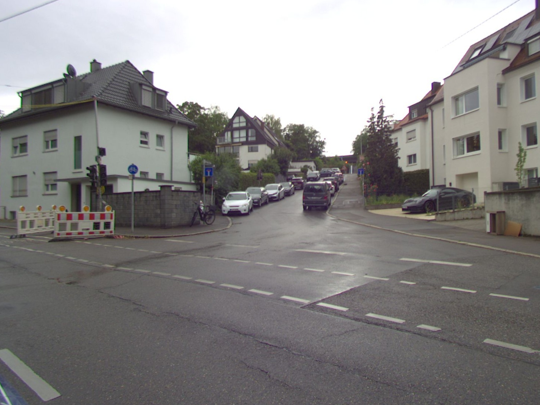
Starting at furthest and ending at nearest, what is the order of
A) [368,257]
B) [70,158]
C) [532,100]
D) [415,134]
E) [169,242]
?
[415,134] → [70,158] → [532,100] → [169,242] → [368,257]

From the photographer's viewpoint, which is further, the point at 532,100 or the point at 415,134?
the point at 415,134

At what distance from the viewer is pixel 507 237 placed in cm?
1163

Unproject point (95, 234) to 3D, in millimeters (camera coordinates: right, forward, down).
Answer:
(-6934, 15568, 1217)

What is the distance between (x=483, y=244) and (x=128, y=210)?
1604cm

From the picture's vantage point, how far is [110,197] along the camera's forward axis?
66.8 ft

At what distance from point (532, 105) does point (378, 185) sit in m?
11.9

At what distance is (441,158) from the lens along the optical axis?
30806 mm

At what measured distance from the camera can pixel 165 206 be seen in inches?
692

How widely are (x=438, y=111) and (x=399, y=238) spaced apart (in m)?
23.0

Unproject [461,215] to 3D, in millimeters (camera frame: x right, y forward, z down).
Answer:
(9164, 17439, 622)

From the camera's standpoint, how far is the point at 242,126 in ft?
229

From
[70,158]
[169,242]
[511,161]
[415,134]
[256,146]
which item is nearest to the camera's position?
[169,242]

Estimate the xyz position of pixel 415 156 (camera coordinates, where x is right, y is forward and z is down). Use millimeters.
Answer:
(17182, 43201, -5264)

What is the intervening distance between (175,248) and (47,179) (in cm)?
2060

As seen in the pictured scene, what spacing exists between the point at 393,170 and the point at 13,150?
30.3 metres

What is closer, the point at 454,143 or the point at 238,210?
the point at 238,210

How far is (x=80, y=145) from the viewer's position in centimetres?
2693

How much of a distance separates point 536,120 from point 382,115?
12.0 metres

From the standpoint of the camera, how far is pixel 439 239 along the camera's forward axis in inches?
451

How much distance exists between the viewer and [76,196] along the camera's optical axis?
86.9 ft

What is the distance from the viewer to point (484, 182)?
24.4 meters

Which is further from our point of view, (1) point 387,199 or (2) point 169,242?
(1) point 387,199
